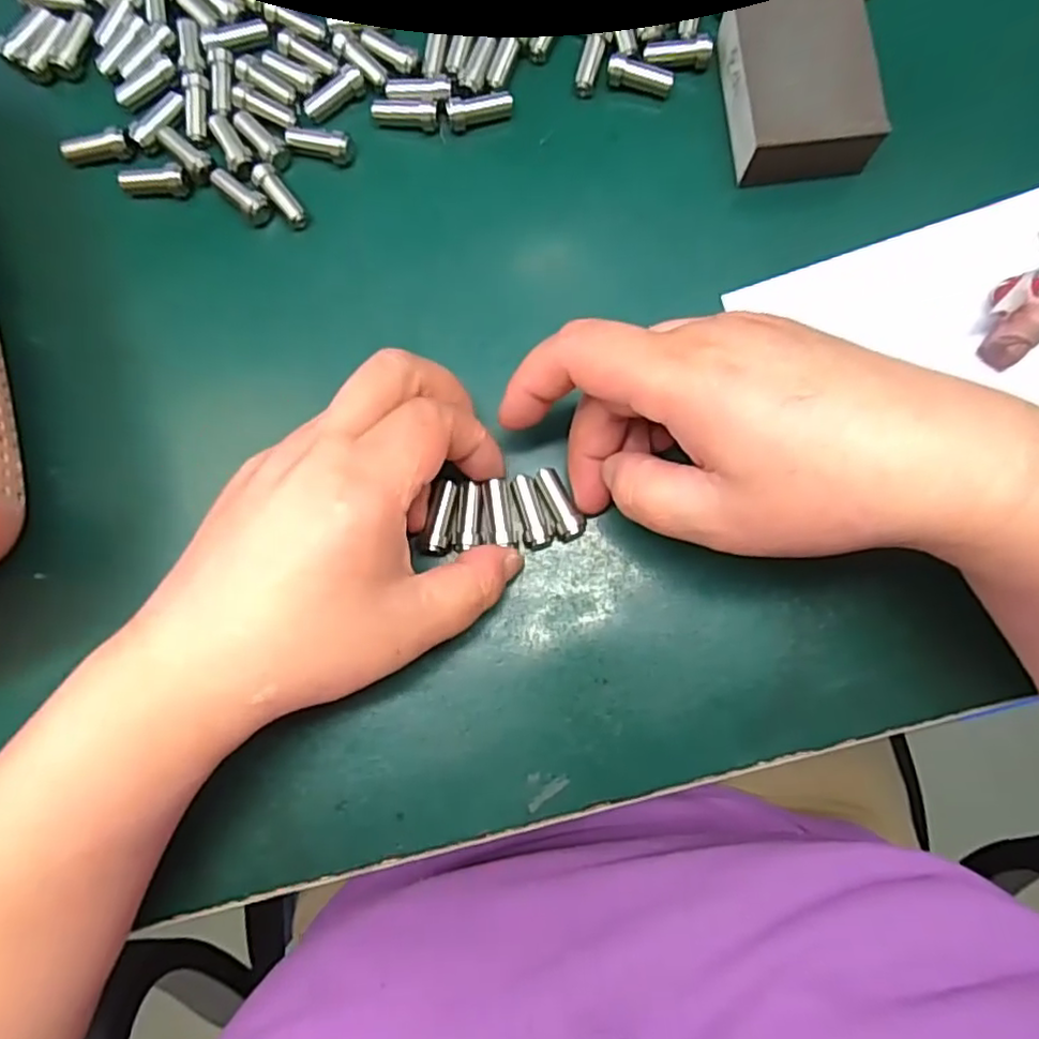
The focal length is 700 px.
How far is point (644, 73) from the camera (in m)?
0.28
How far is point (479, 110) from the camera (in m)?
0.28
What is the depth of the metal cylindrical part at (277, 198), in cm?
27.6
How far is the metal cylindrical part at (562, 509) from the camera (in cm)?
25.9
